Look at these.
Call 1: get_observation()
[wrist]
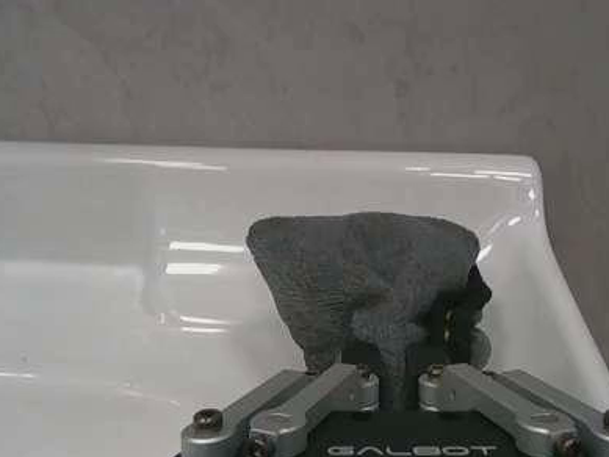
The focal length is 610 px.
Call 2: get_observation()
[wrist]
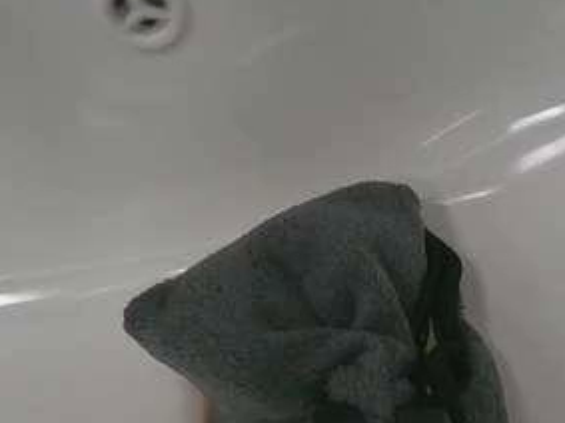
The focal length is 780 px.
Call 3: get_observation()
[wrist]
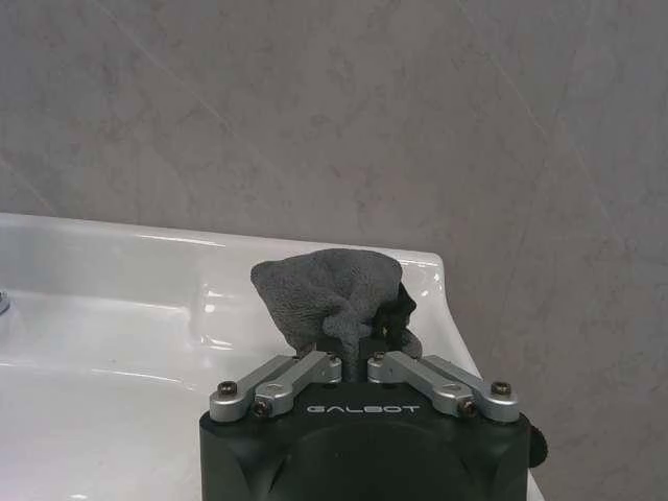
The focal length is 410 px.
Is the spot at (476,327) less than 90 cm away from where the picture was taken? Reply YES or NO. YES
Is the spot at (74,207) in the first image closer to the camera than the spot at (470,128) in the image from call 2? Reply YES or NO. NO
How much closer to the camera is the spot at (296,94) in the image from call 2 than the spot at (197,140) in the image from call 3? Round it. 9 cm
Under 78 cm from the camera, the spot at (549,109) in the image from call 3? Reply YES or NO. YES
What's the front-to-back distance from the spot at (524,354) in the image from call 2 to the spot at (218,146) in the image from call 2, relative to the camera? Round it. 4 cm
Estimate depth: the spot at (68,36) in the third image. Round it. 31 cm
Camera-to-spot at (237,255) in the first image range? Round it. 33 cm
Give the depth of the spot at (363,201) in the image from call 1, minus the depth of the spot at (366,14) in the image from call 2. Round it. 10 cm
